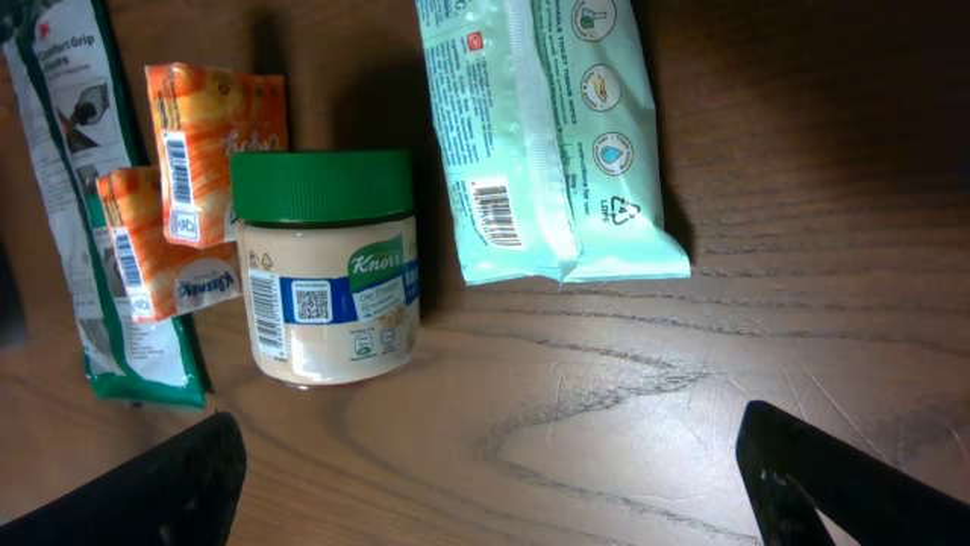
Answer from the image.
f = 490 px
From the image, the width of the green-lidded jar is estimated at 58 millimeters.
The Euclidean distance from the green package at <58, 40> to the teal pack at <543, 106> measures 322 millimeters.
